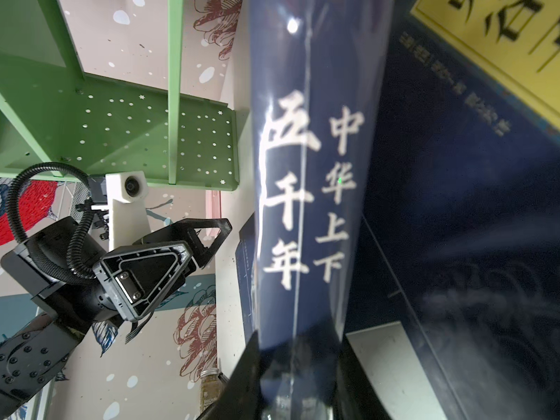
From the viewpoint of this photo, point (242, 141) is 47.7 centimeters away.
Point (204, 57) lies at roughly 64.1 centimeters from the camera.
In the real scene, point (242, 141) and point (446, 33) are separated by 41.4 centimeters, point to point.
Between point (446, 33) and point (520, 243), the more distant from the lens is point (446, 33).
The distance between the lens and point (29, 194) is 69.9 centimeters.
